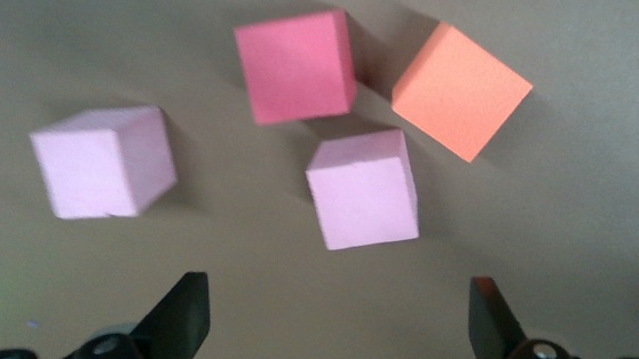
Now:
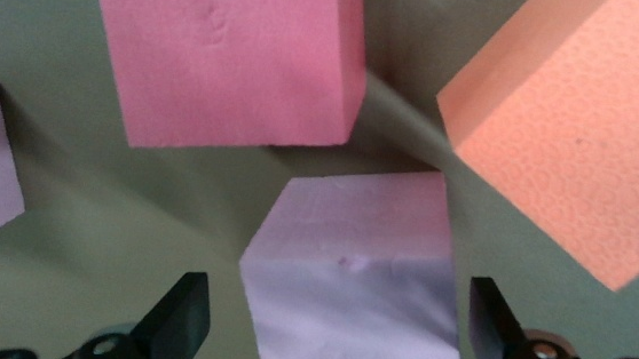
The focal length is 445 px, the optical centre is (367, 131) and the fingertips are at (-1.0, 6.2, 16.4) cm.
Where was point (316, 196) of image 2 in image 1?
[337, 146]
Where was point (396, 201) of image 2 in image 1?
[377, 143]
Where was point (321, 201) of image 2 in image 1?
[340, 148]
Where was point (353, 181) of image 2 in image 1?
[354, 138]
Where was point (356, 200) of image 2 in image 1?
[357, 145]
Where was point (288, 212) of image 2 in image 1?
[325, 153]
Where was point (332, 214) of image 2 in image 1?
[346, 151]
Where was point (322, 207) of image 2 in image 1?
[341, 149]
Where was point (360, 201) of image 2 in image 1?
[359, 145]
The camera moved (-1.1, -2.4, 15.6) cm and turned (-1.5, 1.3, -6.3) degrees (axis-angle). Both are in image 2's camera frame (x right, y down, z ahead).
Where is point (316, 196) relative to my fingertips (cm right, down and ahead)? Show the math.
Match in image 1: (337, 146)
Lens distortion: small
Corrected for the turn = (337, 146) rotated by (1.5, -1.3, 6.3) degrees = (326, 130)
Shift in y = 130 - 196 = -66 px
Pixels from centre = 130 - 131 = -1 px
Depth = (focal length × move down - pixels from centre × move ahead) / shift = (445 × (-2.4) - (-1) × 15.6) / (-66) = (-1068 - (-15.6)) / (-66) = -1052.4 / (-66) = 15.9 cm
Right of the camera = (x - centre x) × depth / focal length = (316 - 367) × 15.9 / 445 = -1.8 cm
Down from the camera = (y - centre y) × depth / focal length = (196 - 131) × 15.9 / 445 = 2.3 cm
Offset = (right, down, depth) - fingertips = (-1.8, 2.3, 15.9) - (-1.0, 6.2, 16.4) = (-0.8, -3.9, -0.5) cm
If I closed now, would that point be between the fingertips? no
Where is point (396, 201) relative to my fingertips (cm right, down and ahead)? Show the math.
Match in image 1: (377, 143)
Lens distortion: small
Corrected for the turn = (377, 143) rotated by (1.5, -1.3, 6.3) degrees = (366, 132)
Shift in y = 132 - 201 = -69 px
Pixels from centre = 132 - 131 = 1 px
Depth = (focal length × move down - pixels from centre × move ahead) / shift = (445 × (-2.4) - 1 × 15.6) / (-69) = (-1068 - 15.6) / (-69) = -1083.6 / (-69) = 15.7 cm
Right of the camera = (x - centre x) × depth / focal length = (396 - 367) × 15.7 / 445 = 1.0 cm
Down from the camera = (y - centre y) × depth / focal length = (201 - 131) × 15.7 / 445 = 2.5 cm
Offset = (right, down, depth) - fingertips = (1.0, 2.5, 15.7) - (-1.0, 6.2, 16.4) = (2.0, -3.7, -0.7) cm
If I closed now, would that point be between the fingertips? no
